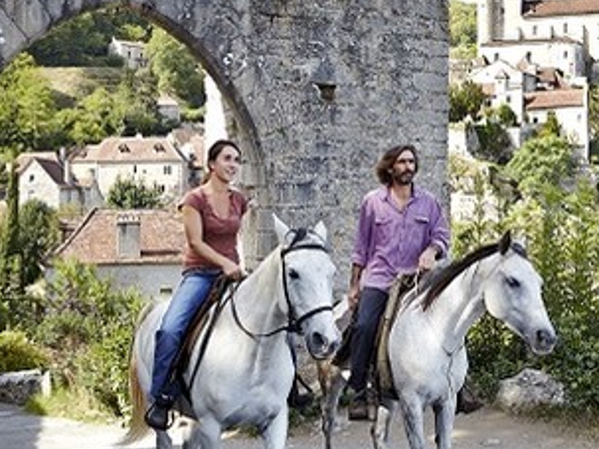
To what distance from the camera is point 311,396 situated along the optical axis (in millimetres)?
6043

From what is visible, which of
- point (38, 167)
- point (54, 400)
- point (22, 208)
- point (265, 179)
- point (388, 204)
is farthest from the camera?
point (38, 167)

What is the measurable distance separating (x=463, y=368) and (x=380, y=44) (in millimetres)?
4819

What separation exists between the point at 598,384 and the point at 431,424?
1635 mm

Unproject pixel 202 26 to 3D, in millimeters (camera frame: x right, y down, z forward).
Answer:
(-846, -1739, 9075)

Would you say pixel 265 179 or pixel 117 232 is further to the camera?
pixel 117 232

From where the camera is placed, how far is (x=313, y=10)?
32.0 ft

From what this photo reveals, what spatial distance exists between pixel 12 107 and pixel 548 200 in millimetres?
64574

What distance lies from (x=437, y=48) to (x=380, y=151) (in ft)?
4.34

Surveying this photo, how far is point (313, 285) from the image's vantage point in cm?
500

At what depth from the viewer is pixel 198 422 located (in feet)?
18.1

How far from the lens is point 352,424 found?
34.3ft

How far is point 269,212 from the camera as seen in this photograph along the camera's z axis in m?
9.61

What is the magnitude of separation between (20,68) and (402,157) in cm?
7201

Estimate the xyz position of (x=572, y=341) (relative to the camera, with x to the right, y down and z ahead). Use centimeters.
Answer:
(270, 115, 1004)

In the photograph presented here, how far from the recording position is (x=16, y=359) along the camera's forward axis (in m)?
20.3

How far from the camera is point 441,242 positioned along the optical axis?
6.70 m

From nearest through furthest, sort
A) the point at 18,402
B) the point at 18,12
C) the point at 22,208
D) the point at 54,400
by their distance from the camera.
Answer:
the point at 18,12 → the point at 54,400 → the point at 18,402 → the point at 22,208

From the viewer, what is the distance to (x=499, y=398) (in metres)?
10.4

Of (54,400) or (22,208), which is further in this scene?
(22,208)

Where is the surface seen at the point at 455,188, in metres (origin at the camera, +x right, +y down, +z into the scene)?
(8.85, -2.01, 57.65)

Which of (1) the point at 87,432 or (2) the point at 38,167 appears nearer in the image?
(1) the point at 87,432

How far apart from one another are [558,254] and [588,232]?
1.30 feet
